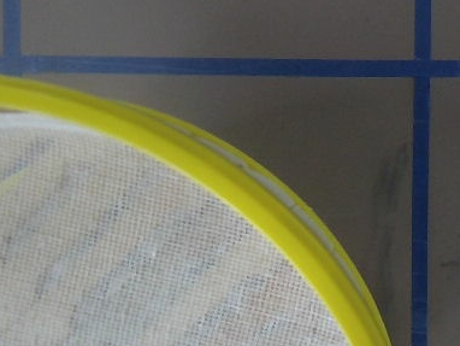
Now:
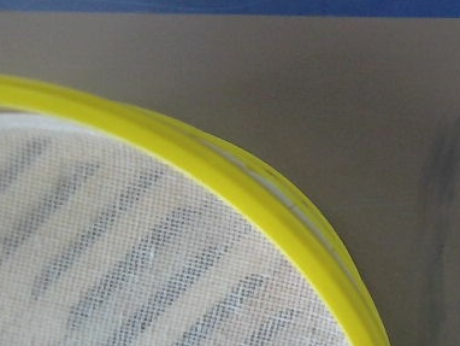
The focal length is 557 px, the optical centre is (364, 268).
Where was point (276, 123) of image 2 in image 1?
[263, 155]
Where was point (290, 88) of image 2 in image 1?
[274, 129]
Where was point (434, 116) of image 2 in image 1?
[380, 148]
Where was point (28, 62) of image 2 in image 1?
hidden
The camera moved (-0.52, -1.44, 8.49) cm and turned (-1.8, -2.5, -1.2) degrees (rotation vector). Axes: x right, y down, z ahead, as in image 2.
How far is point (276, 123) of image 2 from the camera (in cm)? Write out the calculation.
Match in image 1: (263, 155)
Lens distortion: small
With the camera's turn undone = (263, 155) rotated by (1.8, 2.5, 1.2) degrees = (290, 136)
Disparity in x = 290 − 276 = 14 px
Pixels from centre = 290 − 364 = -74 px
Depth = (focal length × move right − pixels from centre × move ahead) ÷ disparity = (557 × (-0.52) − (-74) × 8.49) ÷ 14 = (-289.64 − (-628.26)) ÷ 14 = 338.62 ÷ 14 = 24.2 cm
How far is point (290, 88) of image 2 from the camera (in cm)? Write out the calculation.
Match in image 1: (274, 129)
Lens distortion: small
With the camera's turn undone = (274, 129) rotated by (1.8, 2.5, 1.2) degrees = (301, 110)
Disparity in y = 110 − 88 = 22 px
Pixels from centre = 110 − 268 = -158 px
Depth = (focal length × move down − pixels from centre × move ahead) ÷ disparity = (557 × (-1.44) − (-158) × 8.49) ÷ 22 = (-802.08 − (-1341.42)) ÷ 22 = 539.34 ÷ 22 = 24.5 cm
